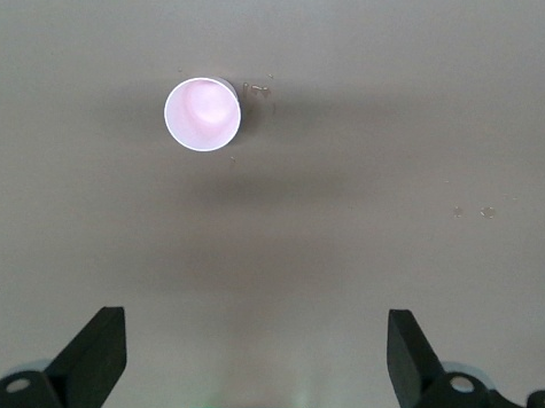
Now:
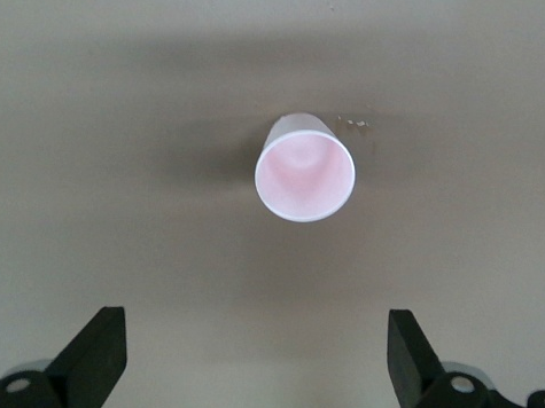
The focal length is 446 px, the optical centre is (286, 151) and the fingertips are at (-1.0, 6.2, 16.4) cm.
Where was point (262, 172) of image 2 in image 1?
[171, 111]
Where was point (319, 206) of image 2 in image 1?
[215, 141]
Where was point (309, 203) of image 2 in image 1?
[207, 138]
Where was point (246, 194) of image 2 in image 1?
[171, 142]
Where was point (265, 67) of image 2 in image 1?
[186, 40]
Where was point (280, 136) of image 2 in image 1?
[185, 81]
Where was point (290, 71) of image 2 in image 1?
[206, 44]
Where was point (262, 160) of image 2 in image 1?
[170, 99]
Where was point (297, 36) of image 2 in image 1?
[210, 16]
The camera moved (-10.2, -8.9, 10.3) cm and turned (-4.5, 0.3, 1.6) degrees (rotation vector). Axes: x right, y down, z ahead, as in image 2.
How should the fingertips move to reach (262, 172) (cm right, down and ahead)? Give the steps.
Same point in image 1: (171, 111)
Lens distortion: small
With the camera's turn undone = (171, 111) rotated by (4.5, -0.3, -1.6) degrees = (166, 79)
Parallax in x = 166 - 262 = -96 px
Pixels from centre = 166 - 286 = -120 px
Depth = (focal length × move right - pixels from centre × move ahead) / parallax = (446 × (-10.2) - (-120) × 10.3) / (-96) = (-4549.2 - (-1236)) / (-96) = -3313.2 / (-96) = 34.5 cm
Right of the camera = (x - centre x) × depth / focal length = (262 - 286) × 34.5 / 446 = -1.9 cm
Down from the camera = (y - centre y) × depth / focal length = (172 - 151) × 34.5 / 446 = 1.6 cm
Offset = (right, down, depth) - fingertips = (-1.9, 1.6, 34.5) - (-1.0, 6.2, 16.4) = (-0.9, -4.6, 18.1) cm
Between the fingers? no
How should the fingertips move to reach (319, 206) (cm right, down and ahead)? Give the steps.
Same point in image 1: (215, 141)
Lens distortion: small
With the camera's turn undone = (215, 141) rotated by (4.5, -0.3, -1.6) degrees = (212, 108)
Parallax in x = 212 - 319 = -107 px
Pixels from centre = 212 - 286 = -74 px
Depth = (focal length × move right - pixels from centre × move ahead) / parallax = (446 × (-10.2) - (-74) × 10.3) / (-107) = (-4549.2 - (-762.2)) / (-107) = -3787 / (-107) = 35.4 cm
Right of the camera = (x - centre x) × depth / focal length = (319 - 286) × 35.4 / 446 = 2.6 cm
Down from the camera = (y - centre y) × depth / focal length = (206 - 151) × 35.4 / 446 = 4.4 cm
Offset = (right, down, depth) - fingertips = (2.6, 4.4, 35.4) - (-1.0, 6.2, 16.4) = (3.6, -1.8, 19.0) cm
Between the fingers? no
